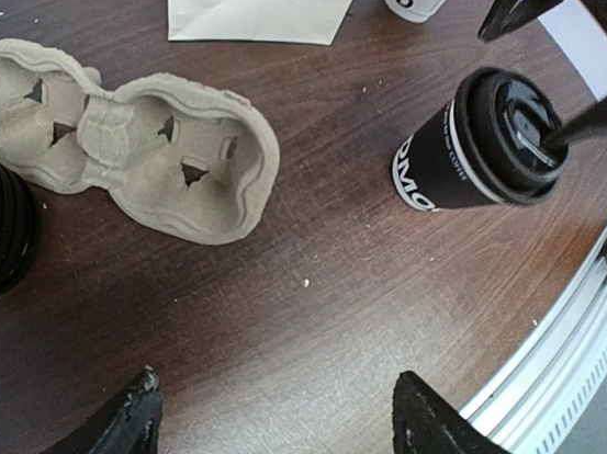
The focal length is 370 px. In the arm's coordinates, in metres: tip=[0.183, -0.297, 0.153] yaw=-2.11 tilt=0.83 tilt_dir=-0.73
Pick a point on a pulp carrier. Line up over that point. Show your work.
Pulp carrier: at (123, 147)
Where the gripper would land: (234, 365)
Offset right in the picture ≈ -0.076 m
Offset up in the picture ≈ 0.123 m
Picture right, in the arm's axes = (cos(yaw), sin(yaw)) = (cos(-2.11), sin(-2.11)) = (-0.513, -0.858)
Picture up, in the arm's axes = (-sin(yaw), cos(yaw)) = (0.858, -0.513)
Move = offset right · picture right + offset up · picture up = -0.076 · (-0.513, -0.858) + 0.123 · (0.858, -0.513) = (0.145, 0.002) m
Target = tip + move = (0.183, -0.297) + (0.145, 0.002) = (0.328, -0.295) m
Length of the move = √(0.145² + 0.002²) = 0.145 m
Already lined up (within 0.02 m)? 0.145 ≥ 0.02, so no
